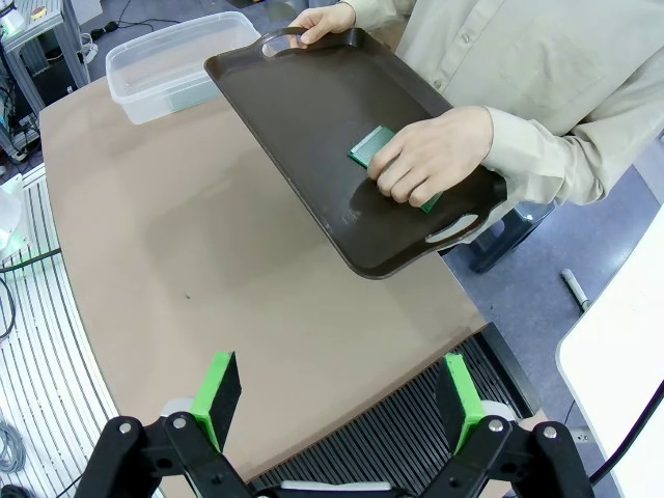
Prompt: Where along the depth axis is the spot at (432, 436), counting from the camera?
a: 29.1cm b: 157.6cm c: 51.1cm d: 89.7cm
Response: c

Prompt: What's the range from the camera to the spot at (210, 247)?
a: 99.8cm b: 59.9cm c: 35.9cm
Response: b

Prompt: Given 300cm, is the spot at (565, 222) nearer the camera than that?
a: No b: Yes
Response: b

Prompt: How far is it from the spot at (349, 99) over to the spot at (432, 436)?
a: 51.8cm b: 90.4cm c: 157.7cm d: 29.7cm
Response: a

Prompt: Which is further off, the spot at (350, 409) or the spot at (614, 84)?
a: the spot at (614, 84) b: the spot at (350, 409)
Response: b

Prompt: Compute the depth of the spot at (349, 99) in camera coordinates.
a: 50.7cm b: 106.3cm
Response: a

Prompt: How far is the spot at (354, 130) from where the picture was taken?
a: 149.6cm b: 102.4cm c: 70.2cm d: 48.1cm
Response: d

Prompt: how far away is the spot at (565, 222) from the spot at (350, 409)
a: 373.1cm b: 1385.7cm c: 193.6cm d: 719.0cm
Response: c

